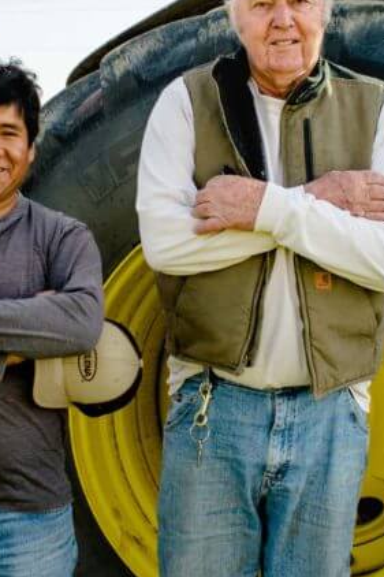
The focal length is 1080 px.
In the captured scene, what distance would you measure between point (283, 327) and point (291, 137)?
0.38 metres

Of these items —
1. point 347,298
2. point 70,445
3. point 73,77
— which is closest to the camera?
point 347,298

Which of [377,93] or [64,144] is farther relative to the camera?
[64,144]

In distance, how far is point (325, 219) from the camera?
200 cm

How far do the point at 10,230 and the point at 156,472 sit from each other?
0.82 metres

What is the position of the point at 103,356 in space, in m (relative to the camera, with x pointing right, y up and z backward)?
(-0.18, -0.14, -2.21)

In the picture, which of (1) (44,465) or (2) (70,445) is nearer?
(1) (44,465)

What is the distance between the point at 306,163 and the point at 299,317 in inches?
12.4

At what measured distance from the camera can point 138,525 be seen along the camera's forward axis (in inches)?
103

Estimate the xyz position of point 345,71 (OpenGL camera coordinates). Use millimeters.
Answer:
(325, 459, -2262)

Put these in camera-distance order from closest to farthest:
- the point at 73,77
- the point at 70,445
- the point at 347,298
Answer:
the point at 347,298, the point at 70,445, the point at 73,77

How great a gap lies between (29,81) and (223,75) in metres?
0.41

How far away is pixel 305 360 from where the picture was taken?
208cm

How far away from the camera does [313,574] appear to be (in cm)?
213

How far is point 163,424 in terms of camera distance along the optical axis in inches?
109

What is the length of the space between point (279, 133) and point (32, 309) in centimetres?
61

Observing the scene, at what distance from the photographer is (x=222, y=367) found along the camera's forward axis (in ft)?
7.00

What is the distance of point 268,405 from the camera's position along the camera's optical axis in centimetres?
214

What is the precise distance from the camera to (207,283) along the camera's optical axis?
83.8 inches

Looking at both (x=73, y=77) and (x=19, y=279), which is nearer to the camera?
(x=19, y=279)

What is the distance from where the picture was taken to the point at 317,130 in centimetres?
216

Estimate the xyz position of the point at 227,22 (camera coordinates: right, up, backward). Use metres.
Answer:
(0.09, 0.63, -2.52)

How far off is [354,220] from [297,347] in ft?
0.90
